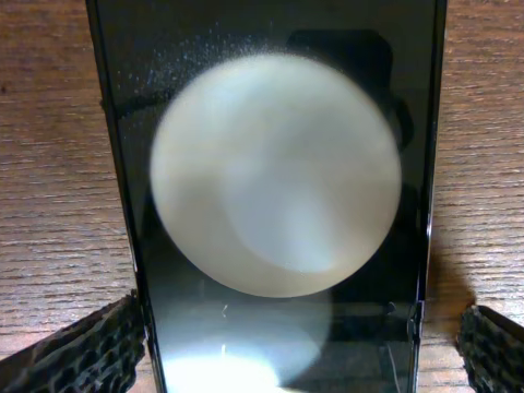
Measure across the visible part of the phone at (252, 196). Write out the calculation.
True size ≈ 7.7 cm
Opposite edges: (121, 196), (431, 196)
Size in pixels = 431 - 121 = 310 px
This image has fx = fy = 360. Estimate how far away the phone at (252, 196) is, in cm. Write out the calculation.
Distance = focal length × true size / size in pixels = 360 × 7.7 / 310 = 8.9 cm
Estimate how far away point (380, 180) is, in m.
0.085
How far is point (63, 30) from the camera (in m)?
0.080
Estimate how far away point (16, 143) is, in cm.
8.7
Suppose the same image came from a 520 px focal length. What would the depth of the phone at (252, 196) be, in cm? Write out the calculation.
Distance = focal length × true size / size in pixels = 520 × 7.7 / 310 = 12.9 cm
